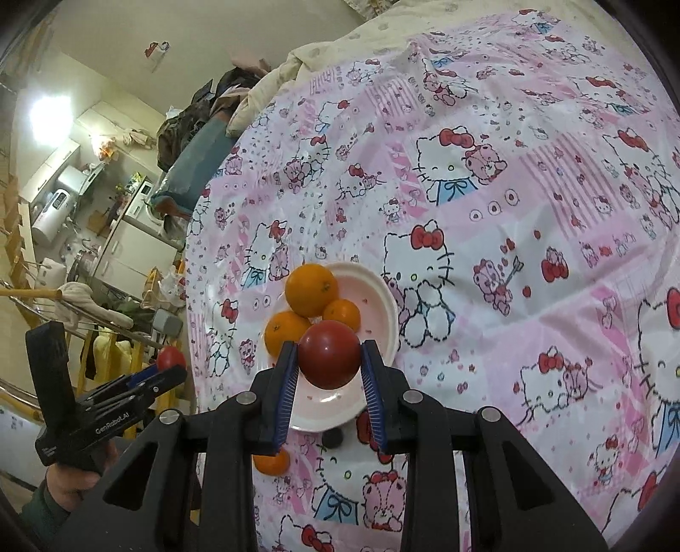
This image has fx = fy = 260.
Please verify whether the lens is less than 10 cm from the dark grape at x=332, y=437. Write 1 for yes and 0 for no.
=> 0
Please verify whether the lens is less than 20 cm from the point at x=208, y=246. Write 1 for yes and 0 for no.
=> 0
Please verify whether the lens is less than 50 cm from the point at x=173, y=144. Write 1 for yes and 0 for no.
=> 0
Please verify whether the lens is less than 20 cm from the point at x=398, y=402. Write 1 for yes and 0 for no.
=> 1
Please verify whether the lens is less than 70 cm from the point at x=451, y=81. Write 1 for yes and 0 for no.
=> 1
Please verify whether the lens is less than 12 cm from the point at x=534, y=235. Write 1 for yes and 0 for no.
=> 0
